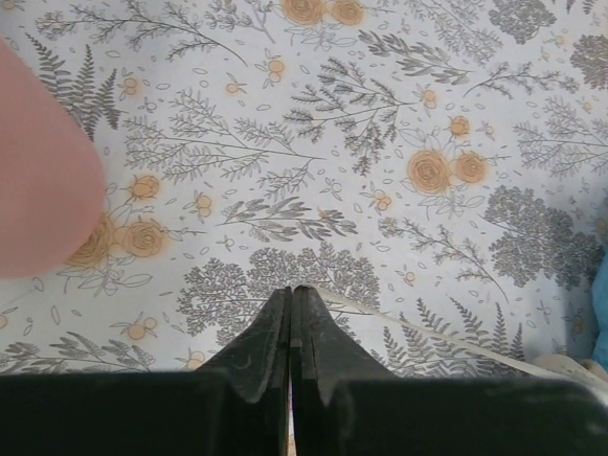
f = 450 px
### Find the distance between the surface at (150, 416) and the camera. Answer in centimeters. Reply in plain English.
The camera is separated from the surface at (150, 416) by 3.1 centimeters.

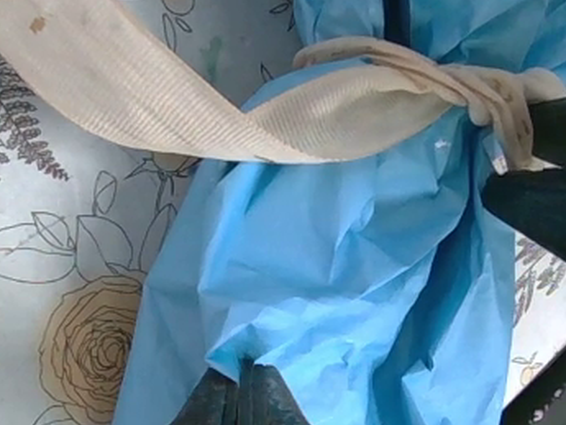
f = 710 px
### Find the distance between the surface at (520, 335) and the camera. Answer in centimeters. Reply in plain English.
The camera is separated from the surface at (520, 335) by 28.7 centimeters.

